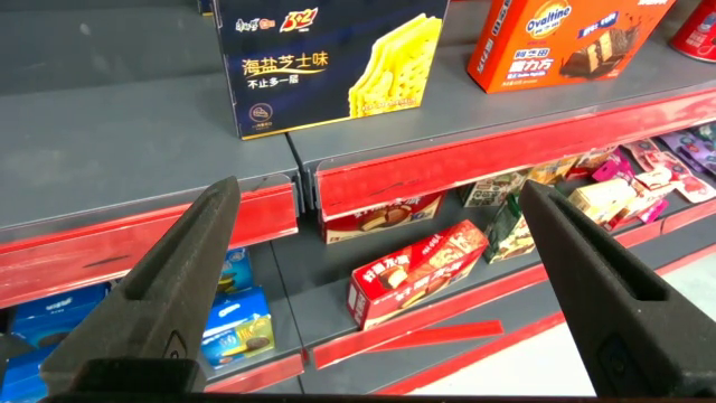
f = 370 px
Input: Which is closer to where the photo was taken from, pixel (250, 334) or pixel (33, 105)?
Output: pixel (33, 105)
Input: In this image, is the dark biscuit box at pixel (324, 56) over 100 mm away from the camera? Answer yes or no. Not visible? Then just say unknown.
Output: yes
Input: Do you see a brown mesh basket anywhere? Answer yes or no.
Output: no
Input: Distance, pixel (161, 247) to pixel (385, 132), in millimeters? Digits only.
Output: 224
